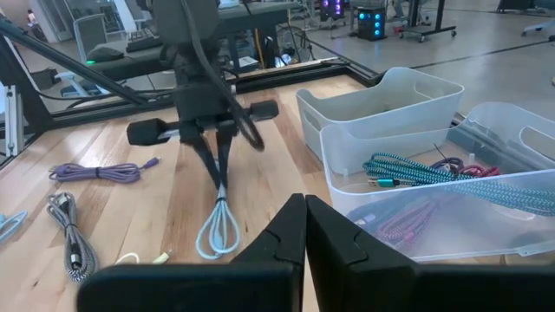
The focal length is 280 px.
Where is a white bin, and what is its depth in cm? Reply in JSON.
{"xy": [401, 109], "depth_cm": 33.0}
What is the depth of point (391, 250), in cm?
6.5
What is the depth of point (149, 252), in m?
0.297
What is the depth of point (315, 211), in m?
0.089
